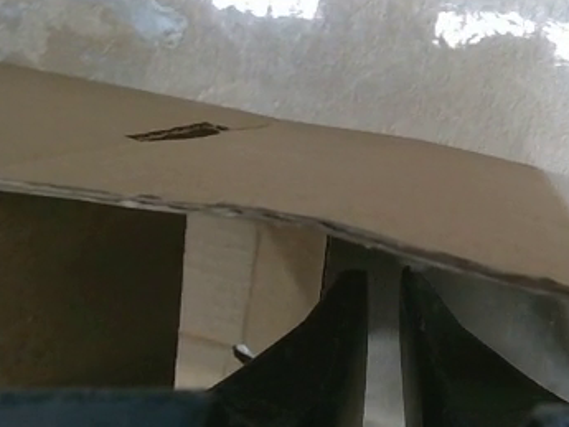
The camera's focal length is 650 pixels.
The camera sees pixel x=263, y=40 at a depth of sixteen centimetres.
The image puts pixel x=266, y=106 at a depth of sixteen centimetres.
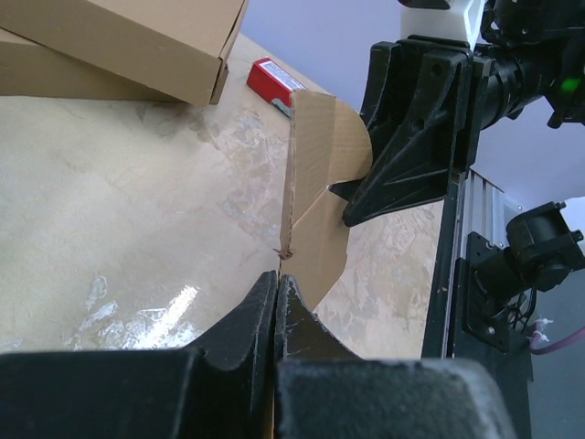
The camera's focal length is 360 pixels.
The camera sees pixel x=315, y=16 at a depth of sixty-six centimetres.
The image puts pixel x=418, y=326 at a depth of forty-four centimetres.
